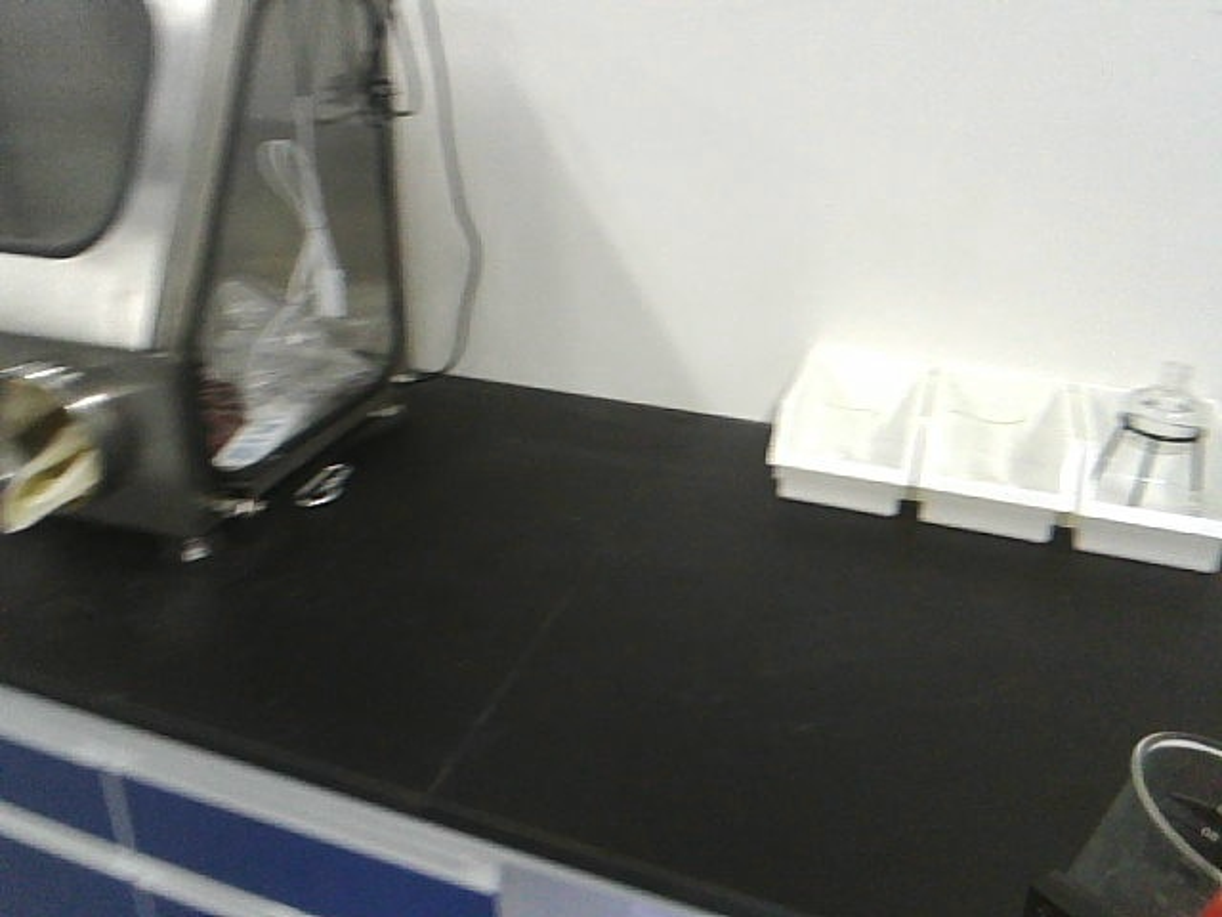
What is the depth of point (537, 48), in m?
1.225
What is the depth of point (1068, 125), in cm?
103.9
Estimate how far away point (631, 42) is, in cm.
118.3
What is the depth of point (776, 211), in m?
1.190
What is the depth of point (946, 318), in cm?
117.1
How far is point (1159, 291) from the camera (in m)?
1.069
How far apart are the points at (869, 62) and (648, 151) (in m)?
0.291
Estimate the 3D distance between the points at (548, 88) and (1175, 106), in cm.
73.0
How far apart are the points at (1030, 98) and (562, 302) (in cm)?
64.6
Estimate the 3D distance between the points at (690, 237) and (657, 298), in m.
0.098
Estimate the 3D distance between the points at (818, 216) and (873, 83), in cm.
16.4
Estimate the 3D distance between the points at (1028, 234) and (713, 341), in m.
0.411
